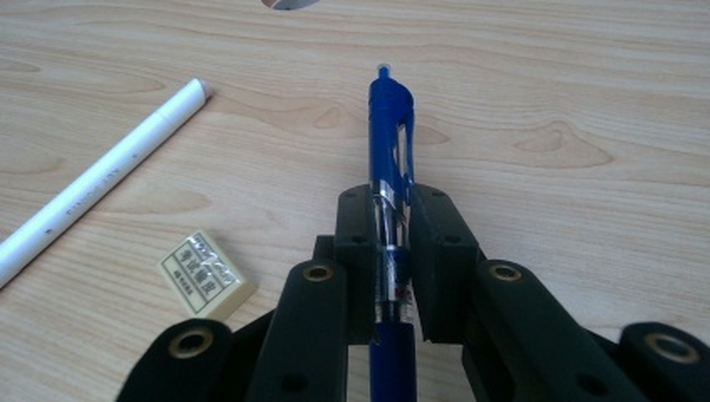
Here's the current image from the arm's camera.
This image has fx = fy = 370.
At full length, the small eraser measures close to 32 millimetres.
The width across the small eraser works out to 22 millimetres.
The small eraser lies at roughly 132 millimetres from the camera.
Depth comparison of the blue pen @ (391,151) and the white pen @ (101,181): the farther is the white pen.
